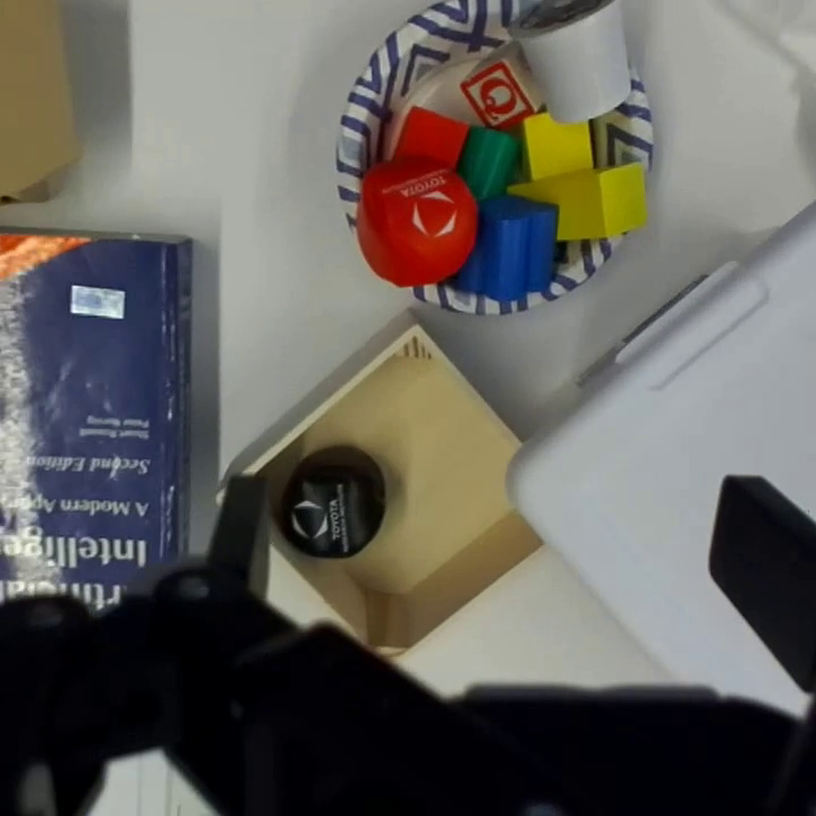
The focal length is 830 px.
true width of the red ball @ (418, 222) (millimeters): 54
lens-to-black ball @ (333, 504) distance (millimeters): 413
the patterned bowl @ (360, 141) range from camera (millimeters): 400
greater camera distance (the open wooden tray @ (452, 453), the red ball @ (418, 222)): open wooden tray
